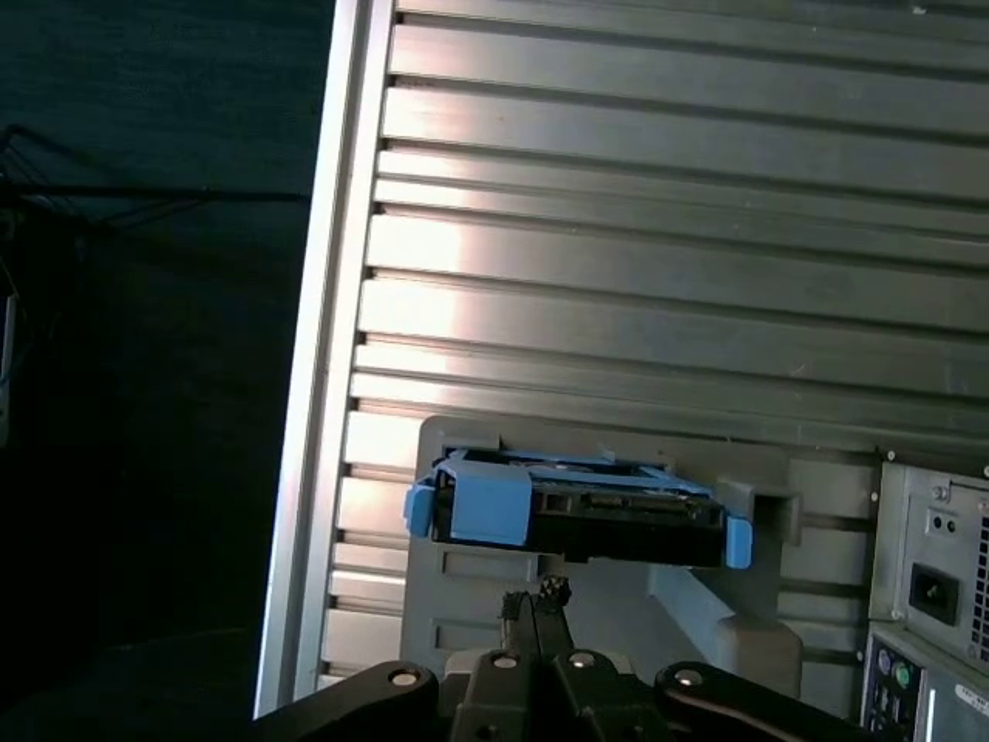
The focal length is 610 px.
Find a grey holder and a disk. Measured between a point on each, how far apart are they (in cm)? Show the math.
Grey holder: at (448, 572), depth ≈ 35.3 cm
Disk: at (575, 518), depth ≈ 21.0 cm
Gap in the image plane ≈ 8.4 cm
Depth gap = 35.3 − 21.0 = 14.3 cm
Distance = √(gap in the image plane² + depth gap²) = √(8.4² + 14.3²) = 16.6 cm
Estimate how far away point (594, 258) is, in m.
0.368
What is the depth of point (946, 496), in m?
0.321
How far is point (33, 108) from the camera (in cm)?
123.5
